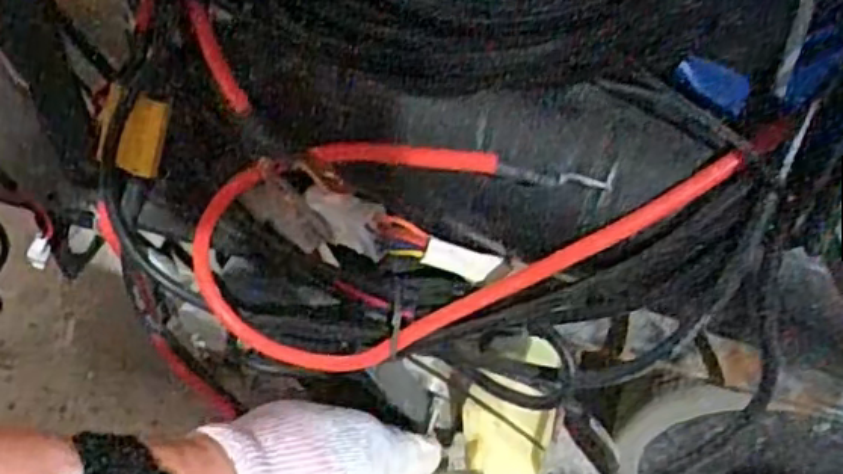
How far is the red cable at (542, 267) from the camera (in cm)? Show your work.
Edges: (231, 180), (771, 150)
Actual span ≈ 17.2 cm
Span in pixels = sqrt((771 - 231)^2 + (180 - 150)^2) = 541 px
Focal length ≈ 870 px
Distance = focal length * actual span / span in pixels = 870 * 17.2 / 541 = 27.7 cm
